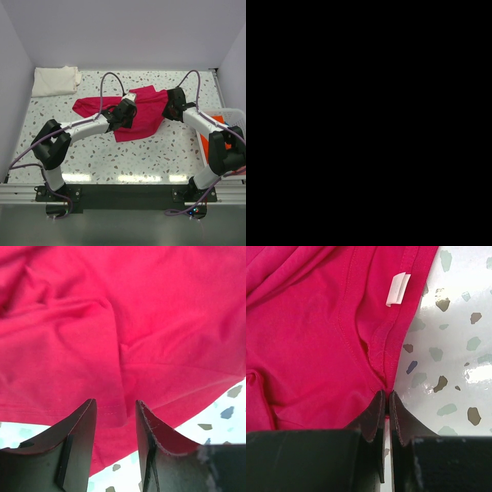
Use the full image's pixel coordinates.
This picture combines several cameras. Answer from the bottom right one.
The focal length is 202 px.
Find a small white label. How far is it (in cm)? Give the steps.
Pixel: (398, 289)
Edge pixels: (392, 304), (403, 272)
Size in pixels = √((403 − 392)² + (304 − 272)²) = 34 px
Physical size ≈ 2.8 cm
Distance from the camera = focal length × physical size ÷ size in pixels = 202 × 2.8 ÷ 34 = 16.6 cm
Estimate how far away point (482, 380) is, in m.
0.194
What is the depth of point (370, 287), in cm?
19.2
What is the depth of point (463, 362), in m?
0.193
